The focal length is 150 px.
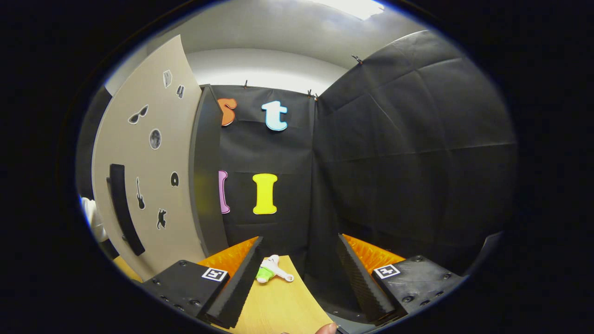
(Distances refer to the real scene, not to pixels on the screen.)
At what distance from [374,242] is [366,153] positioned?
46.7 cm

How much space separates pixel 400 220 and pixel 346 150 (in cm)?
48.6

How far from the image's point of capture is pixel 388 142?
19.84 inches

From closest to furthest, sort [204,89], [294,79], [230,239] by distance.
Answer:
1. [204,89]
2. [230,239]
3. [294,79]

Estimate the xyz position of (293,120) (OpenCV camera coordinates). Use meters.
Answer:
(-0.034, -0.424, 1.053)

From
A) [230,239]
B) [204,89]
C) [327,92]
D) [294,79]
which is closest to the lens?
[204,89]

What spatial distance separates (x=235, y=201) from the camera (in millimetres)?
858

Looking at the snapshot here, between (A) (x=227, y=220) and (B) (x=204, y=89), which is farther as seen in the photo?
(A) (x=227, y=220)

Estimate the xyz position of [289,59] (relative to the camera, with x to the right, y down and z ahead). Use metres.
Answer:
(-0.086, -1.385, 1.206)

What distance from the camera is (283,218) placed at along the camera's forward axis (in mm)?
984

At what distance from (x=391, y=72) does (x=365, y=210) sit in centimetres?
72.5

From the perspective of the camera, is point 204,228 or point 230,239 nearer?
point 204,228

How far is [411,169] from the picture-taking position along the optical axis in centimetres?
40.6

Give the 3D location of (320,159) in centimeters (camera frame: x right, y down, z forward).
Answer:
(15.8, -8.7, 101.4)

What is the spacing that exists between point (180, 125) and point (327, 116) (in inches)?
34.89

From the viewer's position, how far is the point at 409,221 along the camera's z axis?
39.0cm

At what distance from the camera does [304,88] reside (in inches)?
45.96

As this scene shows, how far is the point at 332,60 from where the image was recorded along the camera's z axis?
1.480 metres

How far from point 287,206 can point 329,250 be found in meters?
0.456

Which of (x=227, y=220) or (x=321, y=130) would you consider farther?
(x=321, y=130)

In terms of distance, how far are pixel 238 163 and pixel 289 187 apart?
0.388 m

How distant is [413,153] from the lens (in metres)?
0.400

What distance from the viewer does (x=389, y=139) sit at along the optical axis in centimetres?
49.6
